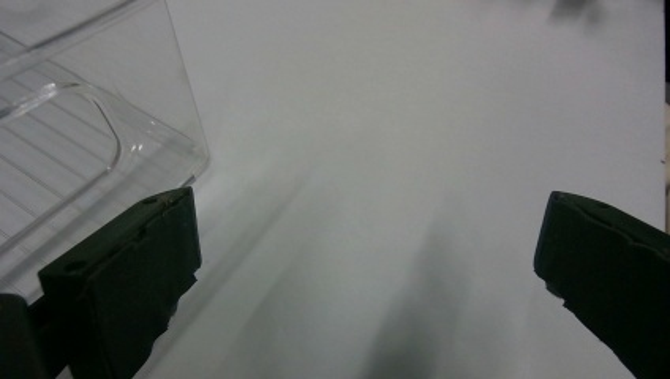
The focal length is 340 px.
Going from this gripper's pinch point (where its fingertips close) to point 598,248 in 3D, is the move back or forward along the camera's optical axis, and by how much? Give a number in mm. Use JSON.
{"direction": "back", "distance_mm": 42}

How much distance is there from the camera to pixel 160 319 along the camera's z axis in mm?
73

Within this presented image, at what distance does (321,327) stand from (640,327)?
8.7 centimetres

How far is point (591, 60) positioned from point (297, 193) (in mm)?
236

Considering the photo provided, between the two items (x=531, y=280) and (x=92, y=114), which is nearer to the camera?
(x=92, y=114)

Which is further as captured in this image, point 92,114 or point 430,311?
point 430,311

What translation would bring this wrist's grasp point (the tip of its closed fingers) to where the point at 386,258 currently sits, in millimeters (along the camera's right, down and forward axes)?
(11, 20, 25)

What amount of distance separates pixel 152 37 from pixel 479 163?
5.88 inches

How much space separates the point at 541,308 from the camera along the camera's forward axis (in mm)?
134

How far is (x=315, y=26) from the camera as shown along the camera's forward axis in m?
0.22

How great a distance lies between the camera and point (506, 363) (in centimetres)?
12.1

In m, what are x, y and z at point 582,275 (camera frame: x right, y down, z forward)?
(0.055, 0.019, 0.075)

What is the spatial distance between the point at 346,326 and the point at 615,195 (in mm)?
154

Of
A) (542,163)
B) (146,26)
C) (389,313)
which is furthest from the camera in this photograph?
(542,163)

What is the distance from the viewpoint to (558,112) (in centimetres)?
20.3

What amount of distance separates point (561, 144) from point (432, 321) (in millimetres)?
132

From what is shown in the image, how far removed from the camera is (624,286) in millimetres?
66

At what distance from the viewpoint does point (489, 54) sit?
229mm

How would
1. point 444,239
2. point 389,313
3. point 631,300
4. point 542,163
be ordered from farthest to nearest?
point 542,163
point 444,239
point 389,313
point 631,300

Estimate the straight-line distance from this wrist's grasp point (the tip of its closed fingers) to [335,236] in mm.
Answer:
31

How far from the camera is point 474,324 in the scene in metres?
0.13

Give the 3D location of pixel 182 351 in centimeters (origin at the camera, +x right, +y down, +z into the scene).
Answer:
(-5.0, 5.3, 11.1)

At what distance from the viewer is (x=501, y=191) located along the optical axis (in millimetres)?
164

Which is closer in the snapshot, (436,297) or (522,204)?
(436,297)

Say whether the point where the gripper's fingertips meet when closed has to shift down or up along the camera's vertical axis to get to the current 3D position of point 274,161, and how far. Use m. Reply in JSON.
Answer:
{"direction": "up", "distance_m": 0.020}

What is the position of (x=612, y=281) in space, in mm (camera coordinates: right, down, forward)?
(56, 19, 69)

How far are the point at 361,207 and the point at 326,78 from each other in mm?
87
